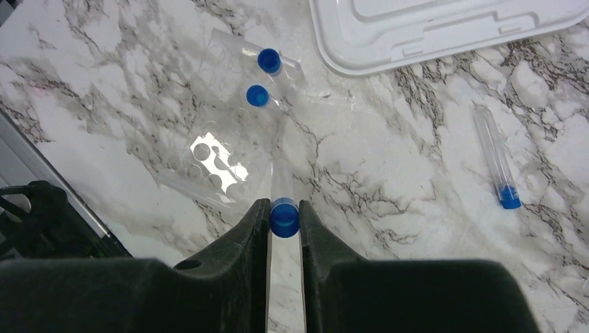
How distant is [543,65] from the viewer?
0.783ft

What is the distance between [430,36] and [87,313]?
26.8 centimetres

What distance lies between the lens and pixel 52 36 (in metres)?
0.289

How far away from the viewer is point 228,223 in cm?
28.0

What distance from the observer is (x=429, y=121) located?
0.252m

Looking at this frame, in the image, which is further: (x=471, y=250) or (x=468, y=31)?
(x=471, y=250)

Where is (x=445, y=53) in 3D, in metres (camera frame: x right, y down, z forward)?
(0.119, -0.092, 0.238)

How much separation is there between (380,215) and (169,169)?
0.651 ft

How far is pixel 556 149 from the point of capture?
9.52 inches

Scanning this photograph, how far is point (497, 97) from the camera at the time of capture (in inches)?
9.61

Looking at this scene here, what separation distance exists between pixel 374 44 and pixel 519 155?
0.150 m

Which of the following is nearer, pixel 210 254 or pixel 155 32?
pixel 210 254

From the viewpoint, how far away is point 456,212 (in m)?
0.255

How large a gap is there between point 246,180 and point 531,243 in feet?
0.818

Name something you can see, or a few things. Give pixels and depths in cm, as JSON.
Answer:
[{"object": "blue-capped tube", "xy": [282, 182], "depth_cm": 27.0}, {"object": "worktop", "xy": [390, 159], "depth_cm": 25.8}, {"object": "packet", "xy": [208, 135], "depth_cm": 27.6}]

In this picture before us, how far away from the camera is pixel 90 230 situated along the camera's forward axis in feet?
0.975

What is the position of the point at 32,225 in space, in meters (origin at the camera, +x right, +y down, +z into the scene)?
(-0.255, 0.056, 0.288)

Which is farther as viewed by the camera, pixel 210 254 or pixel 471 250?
pixel 471 250
